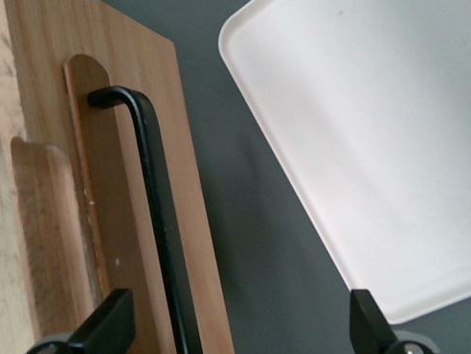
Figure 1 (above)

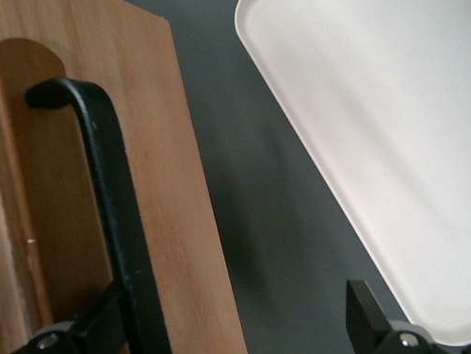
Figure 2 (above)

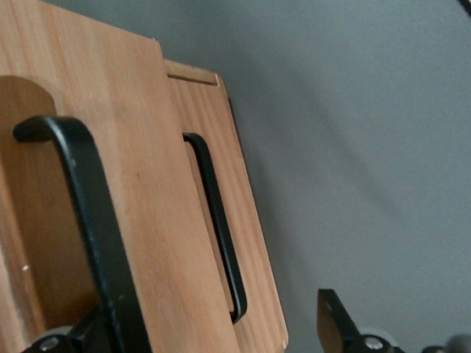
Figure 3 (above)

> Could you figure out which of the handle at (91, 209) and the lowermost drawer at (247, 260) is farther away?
lowermost drawer
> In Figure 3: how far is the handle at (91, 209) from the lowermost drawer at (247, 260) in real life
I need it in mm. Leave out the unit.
251
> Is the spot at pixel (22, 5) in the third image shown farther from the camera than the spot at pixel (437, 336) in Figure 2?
No
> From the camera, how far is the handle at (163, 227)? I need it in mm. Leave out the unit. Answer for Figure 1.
174
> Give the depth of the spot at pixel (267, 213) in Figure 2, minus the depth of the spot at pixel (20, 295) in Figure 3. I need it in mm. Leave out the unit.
273
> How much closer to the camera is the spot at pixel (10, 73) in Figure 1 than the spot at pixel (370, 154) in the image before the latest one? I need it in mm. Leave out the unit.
177
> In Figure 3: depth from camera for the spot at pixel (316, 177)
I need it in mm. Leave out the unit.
355
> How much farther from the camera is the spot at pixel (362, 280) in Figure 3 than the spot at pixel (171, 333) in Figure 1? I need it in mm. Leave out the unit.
143
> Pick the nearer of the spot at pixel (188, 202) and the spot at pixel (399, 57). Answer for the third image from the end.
spot at pixel (188, 202)
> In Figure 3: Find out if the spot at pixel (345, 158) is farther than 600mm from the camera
No
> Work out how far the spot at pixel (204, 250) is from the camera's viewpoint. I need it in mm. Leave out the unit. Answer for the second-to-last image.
204
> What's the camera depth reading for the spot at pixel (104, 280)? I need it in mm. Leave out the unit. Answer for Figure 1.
171
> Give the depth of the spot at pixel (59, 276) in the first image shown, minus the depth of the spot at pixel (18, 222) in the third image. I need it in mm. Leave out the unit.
42
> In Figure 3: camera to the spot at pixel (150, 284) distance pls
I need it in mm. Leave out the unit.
166
